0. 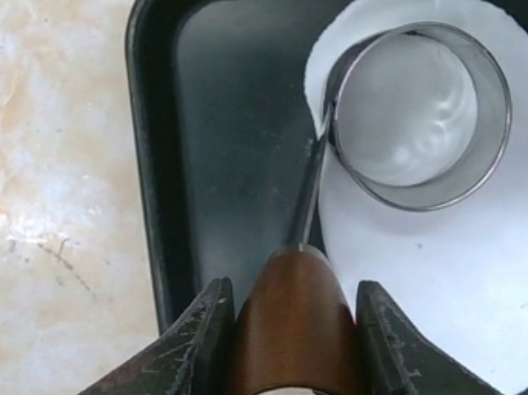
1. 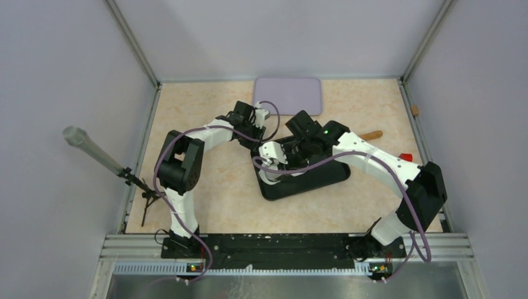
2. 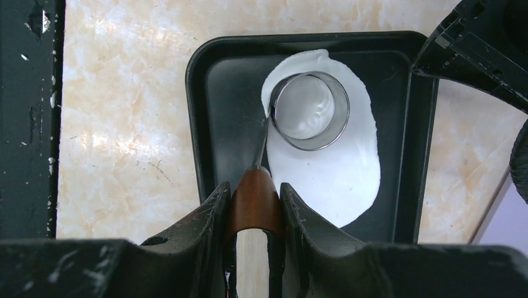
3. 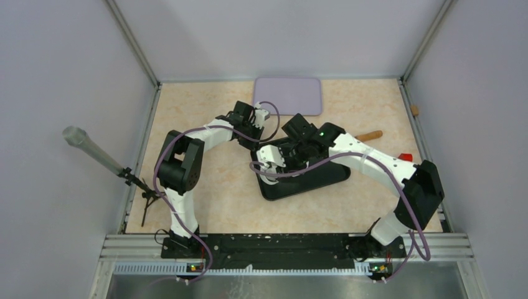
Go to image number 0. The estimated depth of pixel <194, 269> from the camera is twenty-nine centimetres.
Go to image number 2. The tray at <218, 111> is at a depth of twenty-six centimetres.
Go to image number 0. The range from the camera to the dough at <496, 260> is twenty-nine centimetres.
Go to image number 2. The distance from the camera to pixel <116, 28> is twenty-three centimetres.
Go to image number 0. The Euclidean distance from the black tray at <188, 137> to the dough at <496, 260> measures fifteen centimetres.
